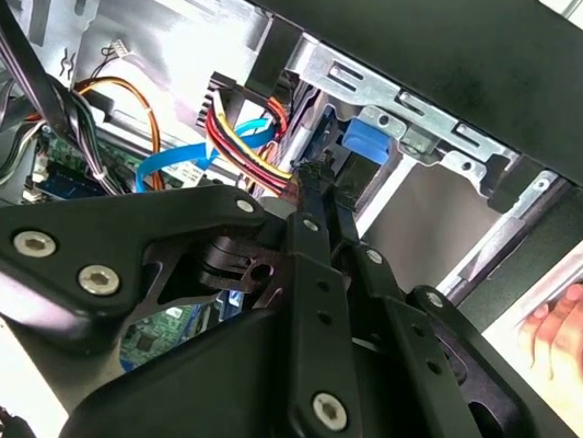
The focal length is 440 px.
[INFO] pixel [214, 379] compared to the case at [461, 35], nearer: pixel [214, 379]
